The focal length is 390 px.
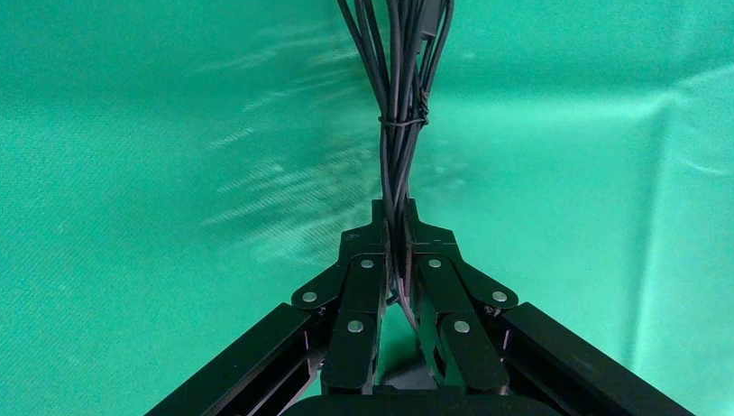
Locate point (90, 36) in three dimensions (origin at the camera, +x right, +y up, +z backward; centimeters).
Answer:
(-10.8, 6.7, -15.4)

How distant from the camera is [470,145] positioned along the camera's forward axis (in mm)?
192

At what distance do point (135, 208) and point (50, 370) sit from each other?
0.269 feet

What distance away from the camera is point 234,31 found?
16.6 centimetres

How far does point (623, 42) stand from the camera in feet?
0.61

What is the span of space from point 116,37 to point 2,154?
0.06 m

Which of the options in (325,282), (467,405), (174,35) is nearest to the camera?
(467,405)

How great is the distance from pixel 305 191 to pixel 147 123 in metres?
0.07

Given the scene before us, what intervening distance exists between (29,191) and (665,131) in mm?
294

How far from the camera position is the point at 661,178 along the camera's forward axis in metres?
0.20

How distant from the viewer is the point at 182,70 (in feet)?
0.54

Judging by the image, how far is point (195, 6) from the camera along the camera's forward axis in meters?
0.16

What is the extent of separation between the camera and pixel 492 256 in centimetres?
20.6

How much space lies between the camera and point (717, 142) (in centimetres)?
20.3

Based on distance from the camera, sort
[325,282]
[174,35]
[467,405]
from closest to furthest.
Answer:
1. [467,405]
2. [325,282]
3. [174,35]

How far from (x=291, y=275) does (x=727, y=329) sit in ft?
0.86

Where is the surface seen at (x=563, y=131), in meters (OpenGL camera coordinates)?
(0.097, 0.038, -0.193)

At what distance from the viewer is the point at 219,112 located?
17.1cm

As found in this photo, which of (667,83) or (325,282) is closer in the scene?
(325,282)

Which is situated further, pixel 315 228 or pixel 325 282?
pixel 315 228

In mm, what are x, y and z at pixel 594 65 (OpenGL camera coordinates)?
(110, 69, -187)

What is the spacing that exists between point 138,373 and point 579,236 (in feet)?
0.75

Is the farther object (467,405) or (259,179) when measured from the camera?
(259,179)
